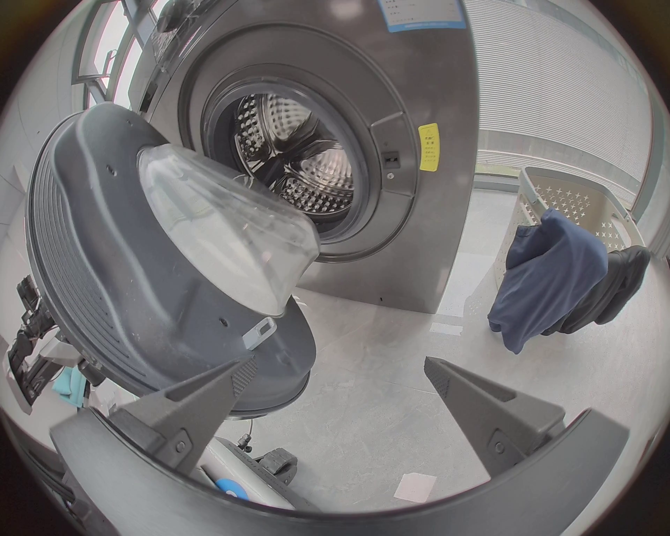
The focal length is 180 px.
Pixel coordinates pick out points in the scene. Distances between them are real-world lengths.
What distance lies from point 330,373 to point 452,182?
0.55m

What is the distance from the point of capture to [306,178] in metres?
0.59

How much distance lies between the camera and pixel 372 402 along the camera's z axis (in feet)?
1.38

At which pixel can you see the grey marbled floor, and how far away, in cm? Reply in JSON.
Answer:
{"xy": [392, 392], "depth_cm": 42.1}

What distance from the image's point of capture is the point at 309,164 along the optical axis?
559 mm

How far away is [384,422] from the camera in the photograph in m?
0.38

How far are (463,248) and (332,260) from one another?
51.9cm

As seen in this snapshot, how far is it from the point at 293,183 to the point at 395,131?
0.51 metres

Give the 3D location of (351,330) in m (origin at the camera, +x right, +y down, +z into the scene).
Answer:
(0.053, 0.203, 0.564)

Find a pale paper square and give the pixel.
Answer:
(414, 488)

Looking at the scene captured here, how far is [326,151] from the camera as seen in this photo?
0.49m

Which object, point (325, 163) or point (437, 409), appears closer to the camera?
point (437, 409)

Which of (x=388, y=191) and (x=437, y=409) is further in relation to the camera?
(x=437, y=409)

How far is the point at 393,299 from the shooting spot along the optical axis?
19.46 inches

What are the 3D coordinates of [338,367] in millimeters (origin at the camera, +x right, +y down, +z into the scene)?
(8, 302, 506)

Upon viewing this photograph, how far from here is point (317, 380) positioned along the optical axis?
502mm

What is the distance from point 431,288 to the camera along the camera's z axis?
1.252 feet

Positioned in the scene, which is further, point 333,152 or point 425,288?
point 333,152

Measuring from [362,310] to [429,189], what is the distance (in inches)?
18.16
